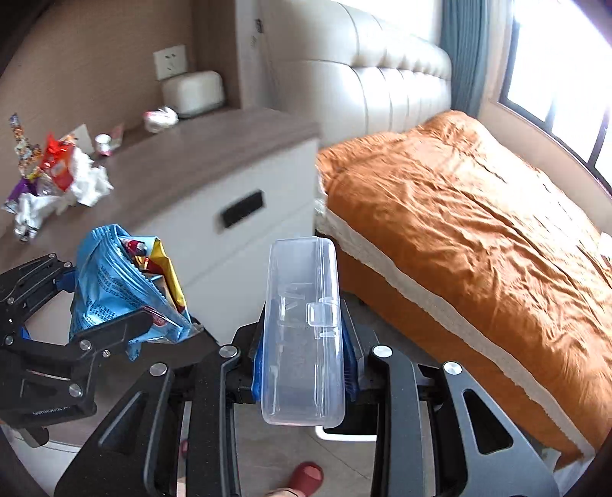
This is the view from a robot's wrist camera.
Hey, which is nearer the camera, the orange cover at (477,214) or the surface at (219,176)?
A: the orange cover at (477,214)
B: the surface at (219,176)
B: the surface at (219,176)
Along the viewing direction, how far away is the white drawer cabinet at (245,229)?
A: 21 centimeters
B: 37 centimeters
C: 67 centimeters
B: 37 centimeters
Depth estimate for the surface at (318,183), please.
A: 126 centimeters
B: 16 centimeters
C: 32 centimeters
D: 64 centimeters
D: 64 centimeters
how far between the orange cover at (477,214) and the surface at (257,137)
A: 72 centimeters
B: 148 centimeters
A: 72 centimeters
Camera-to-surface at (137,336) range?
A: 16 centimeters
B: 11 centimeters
B: 11 centimeters
